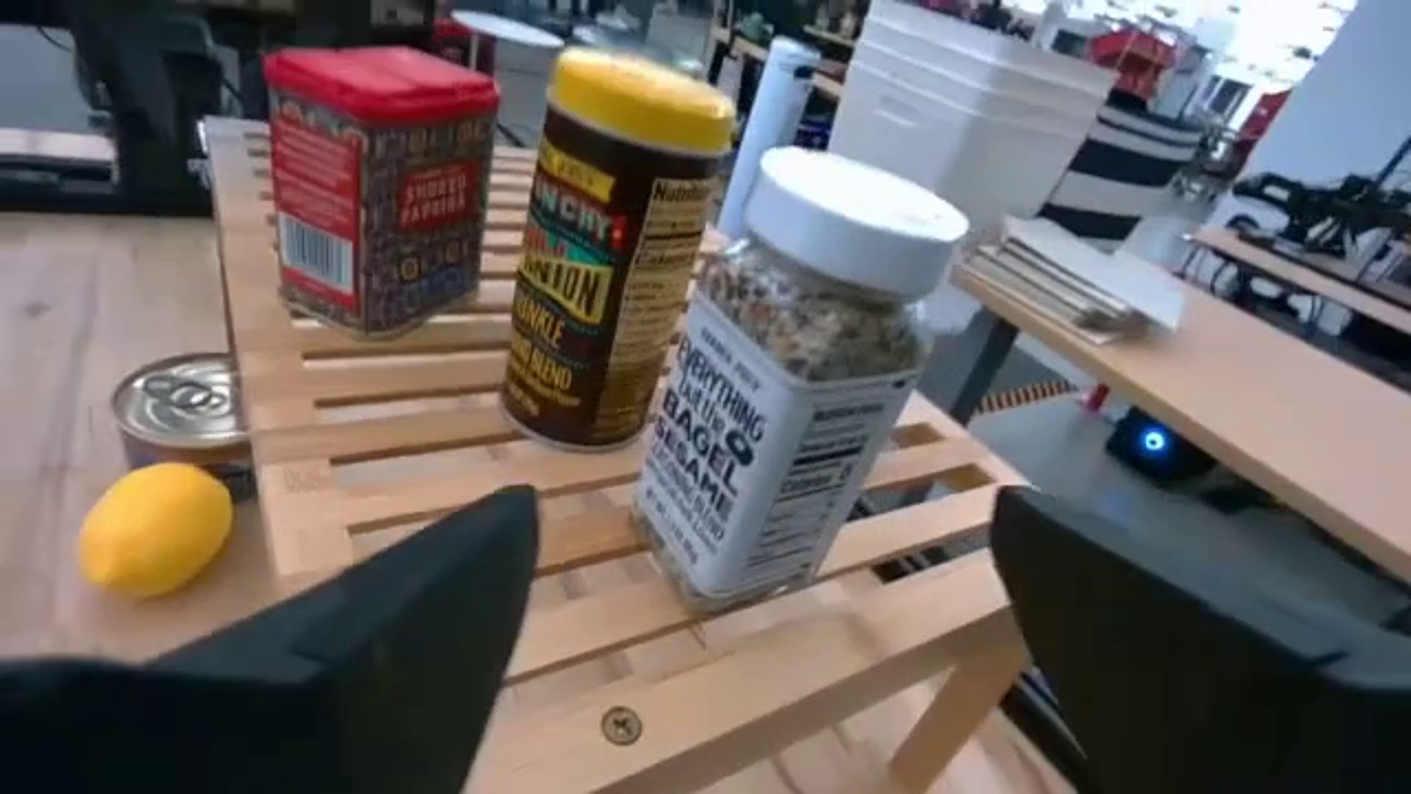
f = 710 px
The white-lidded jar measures 2.1 inches across.
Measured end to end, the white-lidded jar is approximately 4.3 inches.
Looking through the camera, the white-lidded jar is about 5.5 inches away.
